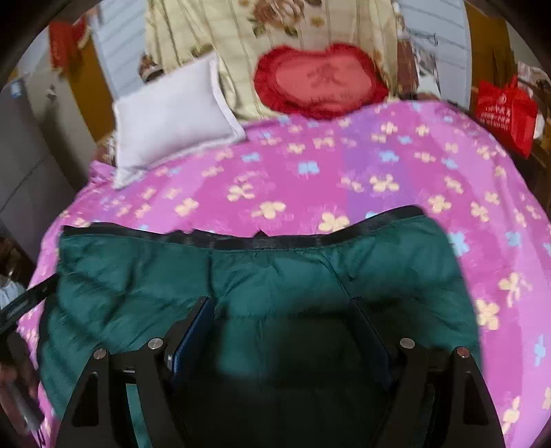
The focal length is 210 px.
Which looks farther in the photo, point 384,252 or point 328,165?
point 328,165

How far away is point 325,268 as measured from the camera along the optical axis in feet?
0.511

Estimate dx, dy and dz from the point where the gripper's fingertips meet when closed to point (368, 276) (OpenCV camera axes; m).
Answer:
(0.066, -0.013, 0.018)

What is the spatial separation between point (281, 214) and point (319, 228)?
0.055 m

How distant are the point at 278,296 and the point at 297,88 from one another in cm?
67.6

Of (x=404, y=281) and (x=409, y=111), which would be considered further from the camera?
(x=409, y=111)

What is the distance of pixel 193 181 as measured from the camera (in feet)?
1.251

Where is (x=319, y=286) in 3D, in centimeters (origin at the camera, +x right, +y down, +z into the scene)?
(3.0, 3.0, 14.9)

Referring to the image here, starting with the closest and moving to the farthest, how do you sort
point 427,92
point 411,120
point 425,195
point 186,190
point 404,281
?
1. point 404,281
2. point 425,195
3. point 186,190
4. point 411,120
5. point 427,92

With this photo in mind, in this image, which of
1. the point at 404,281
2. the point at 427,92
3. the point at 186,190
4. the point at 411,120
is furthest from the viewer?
the point at 427,92

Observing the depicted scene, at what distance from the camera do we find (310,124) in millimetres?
539

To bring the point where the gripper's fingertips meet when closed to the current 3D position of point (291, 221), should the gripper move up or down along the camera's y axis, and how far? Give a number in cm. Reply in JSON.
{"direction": "up", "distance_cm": 6.6}

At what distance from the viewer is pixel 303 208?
0.886 ft

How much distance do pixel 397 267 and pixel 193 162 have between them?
18.45 inches

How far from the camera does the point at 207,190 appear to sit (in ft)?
1.135

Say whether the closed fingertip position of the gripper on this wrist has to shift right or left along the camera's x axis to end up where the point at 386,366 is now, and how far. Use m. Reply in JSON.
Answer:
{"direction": "right", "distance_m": 0.039}

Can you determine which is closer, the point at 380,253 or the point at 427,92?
the point at 380,253

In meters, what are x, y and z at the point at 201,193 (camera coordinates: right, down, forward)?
(-0.130, -0.088, 0.344)

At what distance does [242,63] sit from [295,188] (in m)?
0.611

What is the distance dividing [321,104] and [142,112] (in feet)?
1.850

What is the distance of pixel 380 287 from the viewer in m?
0.140

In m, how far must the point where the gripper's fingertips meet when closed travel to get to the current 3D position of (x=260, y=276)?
0.035

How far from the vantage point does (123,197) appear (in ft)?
1.433

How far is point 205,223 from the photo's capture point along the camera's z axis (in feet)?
0.949

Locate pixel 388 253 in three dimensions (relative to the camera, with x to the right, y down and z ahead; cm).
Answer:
(8.7, 0.7, 14.9)

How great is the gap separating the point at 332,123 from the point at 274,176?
330 millimetres

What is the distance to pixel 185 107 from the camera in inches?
18.55
